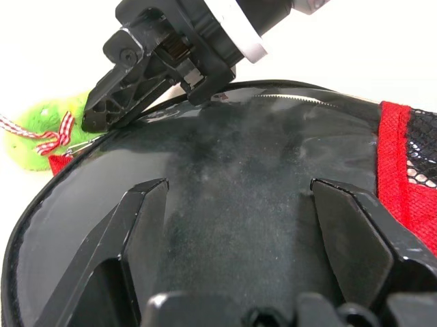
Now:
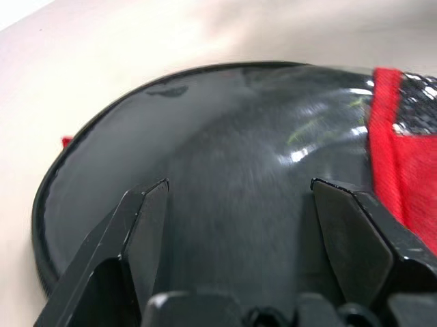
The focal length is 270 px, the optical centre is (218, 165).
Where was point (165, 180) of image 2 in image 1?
on the gripper
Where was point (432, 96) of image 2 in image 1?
out of view
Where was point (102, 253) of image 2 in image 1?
on the gripper
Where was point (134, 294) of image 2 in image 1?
on the gripper
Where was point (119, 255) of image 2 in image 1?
on the gripper
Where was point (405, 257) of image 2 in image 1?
on the gripper
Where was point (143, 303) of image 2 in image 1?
on the gripper
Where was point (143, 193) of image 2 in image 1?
on the gripper
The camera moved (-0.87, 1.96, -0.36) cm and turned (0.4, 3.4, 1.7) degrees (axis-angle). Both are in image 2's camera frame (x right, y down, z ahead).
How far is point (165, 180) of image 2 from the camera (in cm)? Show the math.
Match in image 1: it moves with the camera, so can't triangulate
Estimated depth ≈ 11.0 cm
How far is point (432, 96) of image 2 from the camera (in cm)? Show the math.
Match in image 1: out of view, so can't triangulate
Estimated depth ≈ 12.6 cm
